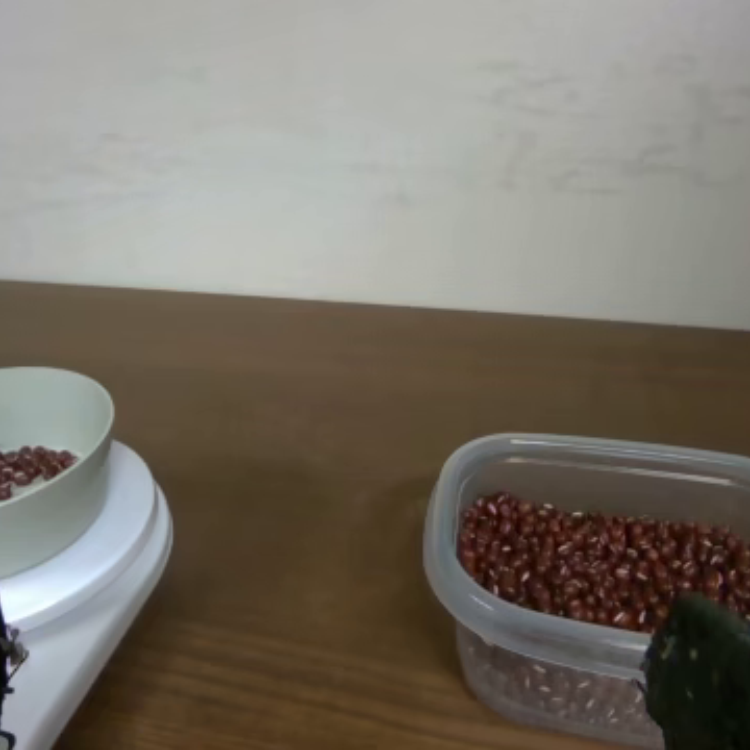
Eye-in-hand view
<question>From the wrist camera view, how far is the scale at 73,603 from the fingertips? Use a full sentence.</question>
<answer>The distance separating the scale at 73,603 from the fingertips is 22.3cm.</answer>
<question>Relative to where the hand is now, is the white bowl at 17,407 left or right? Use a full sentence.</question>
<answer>Horizontally, the white bowl at 17,407 is offset from the gripper to the left.</answer>
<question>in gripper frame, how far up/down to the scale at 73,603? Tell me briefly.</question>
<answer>The gripper should go 13.2cm down.</answer>
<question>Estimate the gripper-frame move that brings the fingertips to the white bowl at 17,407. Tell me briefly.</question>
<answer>Go 16.7cm to the left, 8.9cm down and 23.7cm forward.</answer>
